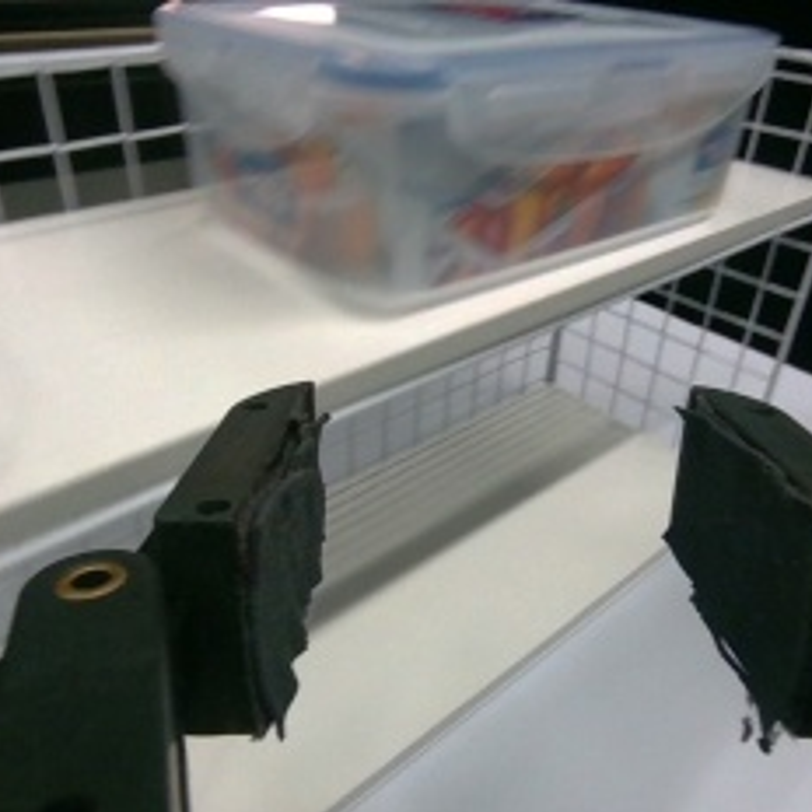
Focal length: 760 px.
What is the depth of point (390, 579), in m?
0.387
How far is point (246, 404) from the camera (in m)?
0.099
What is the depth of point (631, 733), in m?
0.338
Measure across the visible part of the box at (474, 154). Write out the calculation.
Actual size ≈ 19.2 cm
Opposite edges: (190, 154), (733, 154)
Size in the image = 733 − 190 = 543 px
